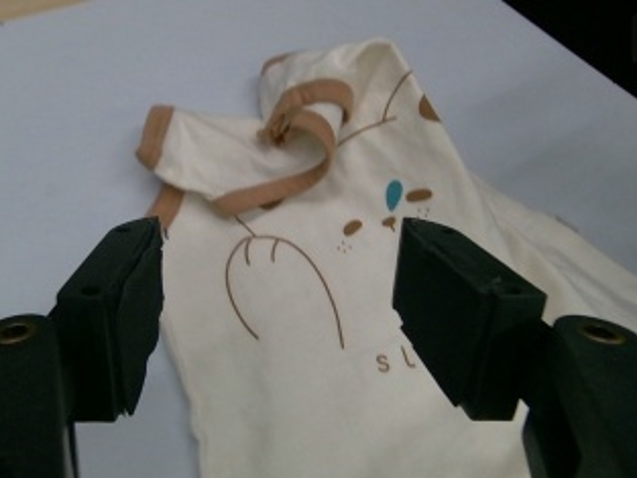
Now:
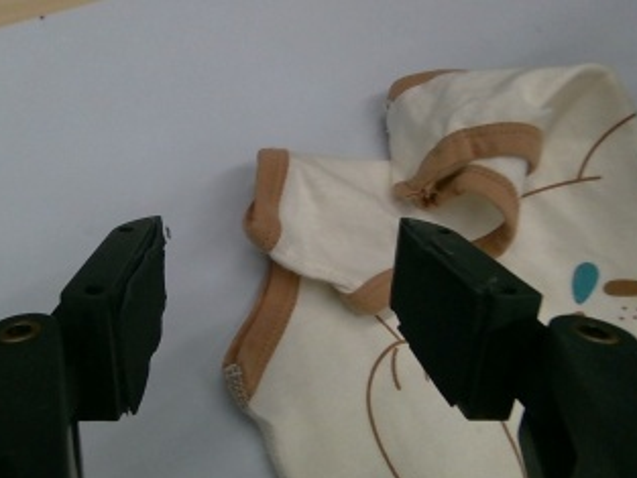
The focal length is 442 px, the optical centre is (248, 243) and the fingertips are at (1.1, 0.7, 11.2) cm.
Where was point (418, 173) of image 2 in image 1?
[269, 120]
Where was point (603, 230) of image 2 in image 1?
[401, 156]
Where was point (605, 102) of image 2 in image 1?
[393, 65]
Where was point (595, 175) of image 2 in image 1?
[392, 117]
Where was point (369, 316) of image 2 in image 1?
[231, 218]
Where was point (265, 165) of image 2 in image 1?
[154, 114]
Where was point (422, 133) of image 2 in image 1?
[274, 92]
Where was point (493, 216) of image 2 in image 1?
[321, 147]
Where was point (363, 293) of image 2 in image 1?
[223, 199]
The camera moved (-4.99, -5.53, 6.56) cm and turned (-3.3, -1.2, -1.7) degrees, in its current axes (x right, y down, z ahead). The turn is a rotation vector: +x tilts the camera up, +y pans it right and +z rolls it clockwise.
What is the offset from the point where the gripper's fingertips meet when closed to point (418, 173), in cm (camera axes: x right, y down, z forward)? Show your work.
In image 1: (269, 120)
Lens distortion: small
Corrected for the turn = (269, 120) rotated by (3.3, 1.2, 1.7) degrees = (283, 93)
Shift in x = 283 - 418 = -135 px
Pixels from centre = 283 - 248 = 35 px
Depth = (focal length * move right - pixels from centre * move ahead) / shift = (442 * (-4.99) - 35 * 6.56) / (-135) = (-2205.58 - 229.6) / (-135) = -2435.18 / (-135) = 18.0 cm
Right of the camera = (x - centre x) * depth / focal length = (418 - 248) * 18.0 / 442 = 6.9 cm
Down from the camera = (y - centre y) * depth / focal length = (173 - 243) * 18.0 / 442 = -2.9 cm
From the fingertips = (right, down, depth) - fingertips = (6.9, -2.9, 18.0) - (1.1, 0.7, 11.2) = (5.8, -3.6, 6.8) cm
Between the fingers? no
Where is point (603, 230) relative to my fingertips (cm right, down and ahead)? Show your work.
In image 1: (401, 156)
Lens distortion: small
Corrected for the turn = (401, 156) rotated by (3.3, 1.2, 1.7) degrees = (416, 133)
Shift in x = 416 - 603 = -187 px
Pixels from centre = 416 - 248 = 168 px
Depth = (focal length * move right - pixels from centre * move ahead) / shift = (442 * (-4.99) - 168 * 6.56) / (-187) = (-2205.58 - 1102.08) / (-187) = -3307.66 / (-187) = 17.7 cm
Right of the camera ~ 14.4 cm
Down from the camera ~ -0.5 cm
From the fingertips = (right, down, depth) - fingertips = (14.4, -0.5, 17.7) - (1.1, 0.7, 11.2) = (13.3, -1.2, 6.5) cm
Between the fingers? no
